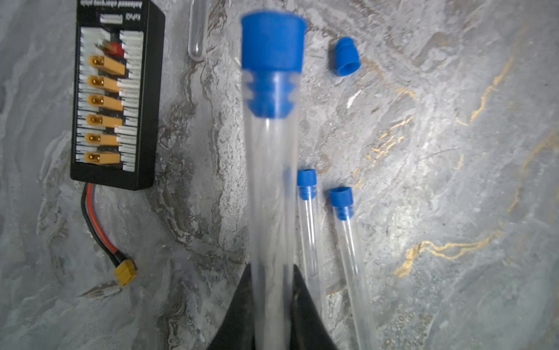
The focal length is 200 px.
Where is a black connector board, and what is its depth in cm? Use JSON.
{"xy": [119, 27], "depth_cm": 15.6}
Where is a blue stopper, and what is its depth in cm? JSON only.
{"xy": [348, 63], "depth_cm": 14.1}
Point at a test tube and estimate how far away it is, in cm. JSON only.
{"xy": [340, 194], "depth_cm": 13.8}
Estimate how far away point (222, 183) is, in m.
0.17
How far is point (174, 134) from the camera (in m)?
0.17
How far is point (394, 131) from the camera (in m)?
0.14
